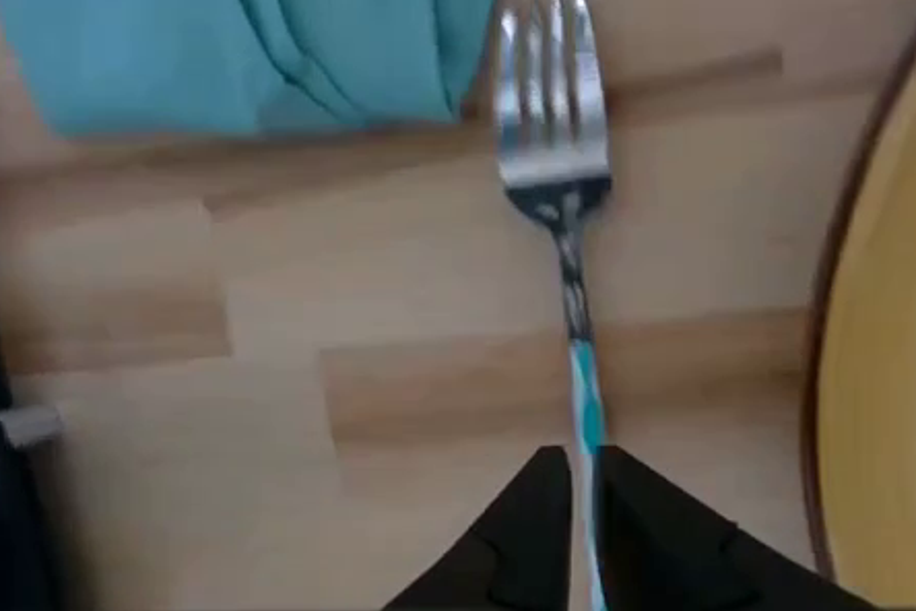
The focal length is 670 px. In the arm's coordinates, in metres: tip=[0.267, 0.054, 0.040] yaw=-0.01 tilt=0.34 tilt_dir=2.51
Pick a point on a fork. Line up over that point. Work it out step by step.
Fork: pixel (562, 219)
Where the gripper would land: (630, 411)
Gap right in the image ≈ -0.016 m
Gap up in the image ≈ 0.046 m
Image right, in the arm's axes = (cos(yaw), sin(yaw)) = (cos(-0.01), sin(-0.01)) = (1.000, -0.010)
Image up, in the arm's axes = (-sin(yaw), cos(yaw)) = (0.010, 1.000)
Move = gap right · image right + gap up · image up = -0.016 · (1.000, -0.010) + 0.046 · (0.010, 1.000) = (-0.016, 0.046) m
New position = tip + move = (0.267, 0.054) + (-0.016, 0.046) = (0.251, 0.100) m
Distance to move = √((-0.016)² + 0.046²) = 0.049 m
Already lined up (within 0.02 m)? 0.049 ≥ 0.02, so no
